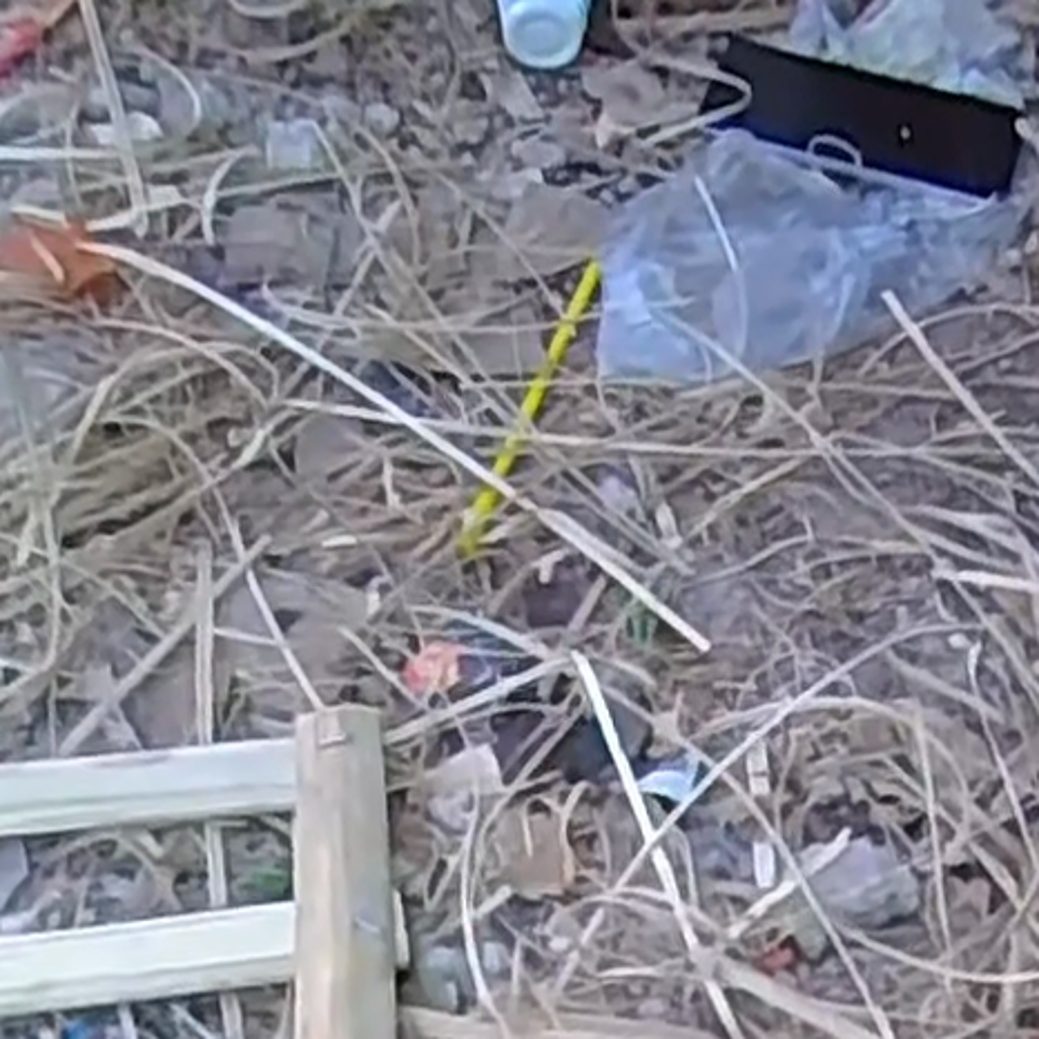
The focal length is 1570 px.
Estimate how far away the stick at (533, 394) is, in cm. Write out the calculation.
Endpoints: (596, 260), (460, 556)
True size: about 13.9 cm
Size in pixels = sqrt((596 - 460)^2 + (556 - 260)^2) = 326 px
Depth = focal length * true size / size in pixels = 1570 * 13.9 / 326 = 66.9 cm
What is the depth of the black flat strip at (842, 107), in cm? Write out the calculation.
Endpoints: (710, 81), (1016, 163)
True size: about 16.6 cm
Size in pixels = sqrt((1016 - 710)^2 + (163 - 81)^2) = 317 px
Depth = focal length * true size / size in pixels = 1570 * 16.6 / 317 = 82.2 cm
